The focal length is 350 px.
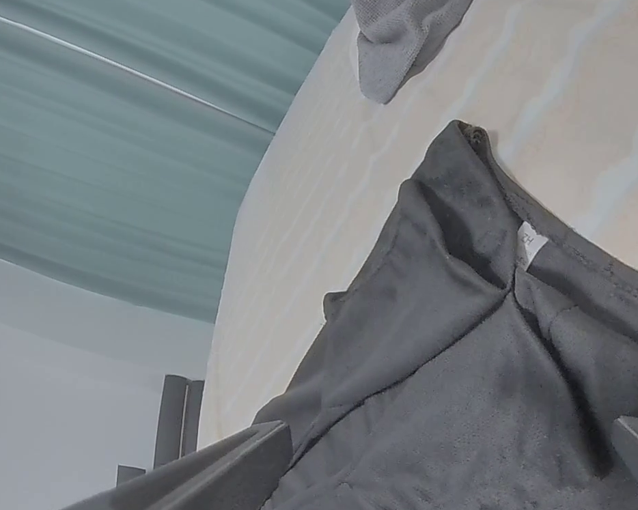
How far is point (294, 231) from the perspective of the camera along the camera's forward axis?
552 millimetres

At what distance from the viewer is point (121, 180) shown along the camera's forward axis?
190.9 centimetres

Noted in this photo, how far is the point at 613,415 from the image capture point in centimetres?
7.8

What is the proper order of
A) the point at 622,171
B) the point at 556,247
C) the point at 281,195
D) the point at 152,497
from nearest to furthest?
the point at 152,497, the point at 622,171, the point at 556,247, the point at 281,195

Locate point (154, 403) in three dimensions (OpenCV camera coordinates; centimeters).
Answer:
(-125.2, 104.1, 252.0)

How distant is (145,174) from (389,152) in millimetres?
1886

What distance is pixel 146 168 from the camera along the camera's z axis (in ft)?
6.13

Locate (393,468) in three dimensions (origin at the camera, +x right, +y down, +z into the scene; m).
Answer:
(0.033, 0.111, 0.167)

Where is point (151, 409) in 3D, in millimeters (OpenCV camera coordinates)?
(-1264, 1083, 2494)

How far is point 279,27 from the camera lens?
54.86 inches

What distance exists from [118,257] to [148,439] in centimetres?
124.2

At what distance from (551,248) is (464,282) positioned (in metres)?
0.04

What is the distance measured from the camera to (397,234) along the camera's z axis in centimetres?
23.5

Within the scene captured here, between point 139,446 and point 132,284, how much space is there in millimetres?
1100

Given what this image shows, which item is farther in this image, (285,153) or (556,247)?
(285,153)

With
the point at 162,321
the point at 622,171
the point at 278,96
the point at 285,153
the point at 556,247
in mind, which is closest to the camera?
the point at 622,171

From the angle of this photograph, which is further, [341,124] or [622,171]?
[341,124]

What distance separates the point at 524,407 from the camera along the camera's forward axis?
0.358 ft

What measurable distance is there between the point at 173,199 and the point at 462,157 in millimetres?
2043

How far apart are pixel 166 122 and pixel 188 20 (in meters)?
0.49

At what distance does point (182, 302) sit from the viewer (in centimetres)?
261.7

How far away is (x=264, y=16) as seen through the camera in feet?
4.48

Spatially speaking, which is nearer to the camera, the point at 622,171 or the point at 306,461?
the point at 622,171
